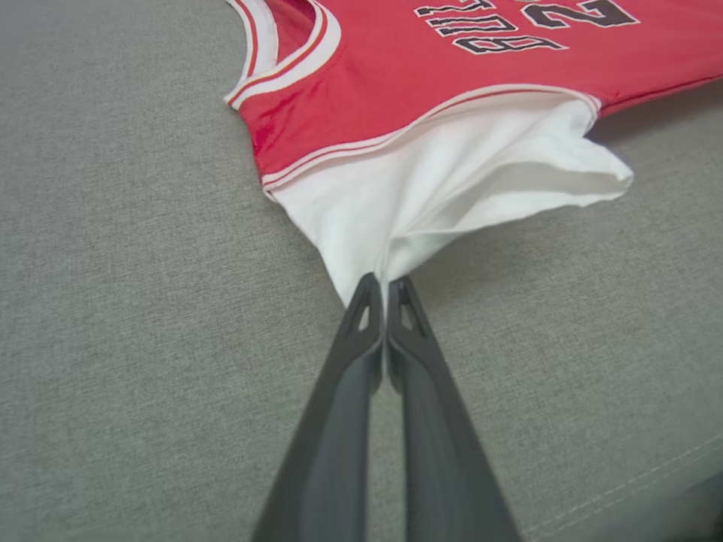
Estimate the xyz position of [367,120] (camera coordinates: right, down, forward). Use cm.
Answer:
(0.4, -8.7, 20.8)

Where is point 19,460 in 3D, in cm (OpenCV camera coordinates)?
(-14.1, 7.8, 14.9)

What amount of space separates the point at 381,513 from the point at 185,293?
128 mm

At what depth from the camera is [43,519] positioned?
0.466ft

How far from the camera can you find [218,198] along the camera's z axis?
195mm

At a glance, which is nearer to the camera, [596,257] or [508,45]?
[596,257]

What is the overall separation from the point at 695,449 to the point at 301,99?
0.273 m

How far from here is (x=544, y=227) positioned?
0.190 meters

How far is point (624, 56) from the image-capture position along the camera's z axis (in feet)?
0.773

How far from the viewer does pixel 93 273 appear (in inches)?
7.03

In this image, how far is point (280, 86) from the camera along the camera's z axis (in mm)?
224

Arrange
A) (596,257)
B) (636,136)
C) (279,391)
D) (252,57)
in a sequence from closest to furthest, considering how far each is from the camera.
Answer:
(279,391)
(596,257)
(636,136)
(252,57)

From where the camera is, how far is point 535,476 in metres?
0.153

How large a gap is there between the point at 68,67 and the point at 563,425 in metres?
0.372

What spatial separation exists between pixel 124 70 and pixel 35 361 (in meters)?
0.193

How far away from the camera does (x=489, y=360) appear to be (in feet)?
0.548

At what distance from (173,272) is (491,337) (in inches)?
6.08

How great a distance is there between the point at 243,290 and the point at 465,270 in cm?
10.8

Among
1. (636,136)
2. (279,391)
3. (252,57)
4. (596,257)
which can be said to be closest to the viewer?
(279,391)

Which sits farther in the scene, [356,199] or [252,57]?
[252,57]

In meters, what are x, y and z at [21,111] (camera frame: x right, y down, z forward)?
(-0.219, -0.103, 0.228)

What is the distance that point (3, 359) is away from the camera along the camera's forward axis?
0.537ft

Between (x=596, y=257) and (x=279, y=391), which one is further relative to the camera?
(x=596, y=257)
